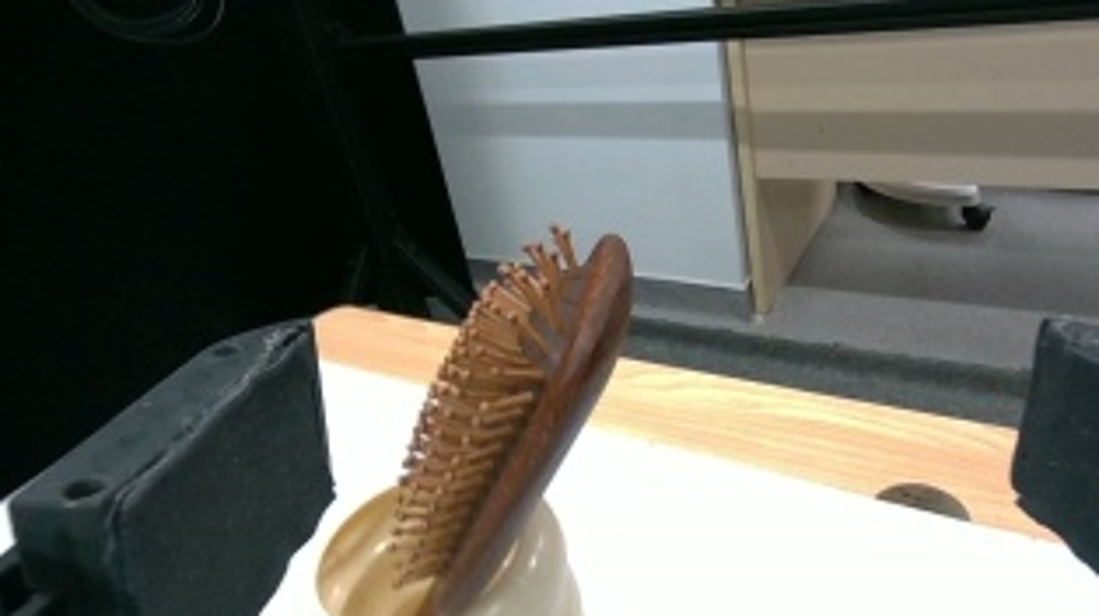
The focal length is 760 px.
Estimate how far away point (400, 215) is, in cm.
161.9
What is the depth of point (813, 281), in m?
1.705
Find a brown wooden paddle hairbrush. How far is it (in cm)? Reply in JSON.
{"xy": [537, 348], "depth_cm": 19.7}
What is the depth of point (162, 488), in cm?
6.4
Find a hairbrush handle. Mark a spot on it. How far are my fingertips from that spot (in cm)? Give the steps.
Where the fingertips would meet: pixel (663, 358), depth ≈ 11.2 cm
Hairbrush handle: pixel (593, 341), depth ≈ 18.9 cm
Forward = object depth − fingertip depth = 18.9 − 11.2 = 7.7 cm
Right of the fingertips ≈ -1.1 cm
Down from the fingertips ≈ 0.1 cm
Straight-line distance = √(forward² + right² + down²) = √(7.7² + (-1.1)² + 0.1²) = 7.8 cm
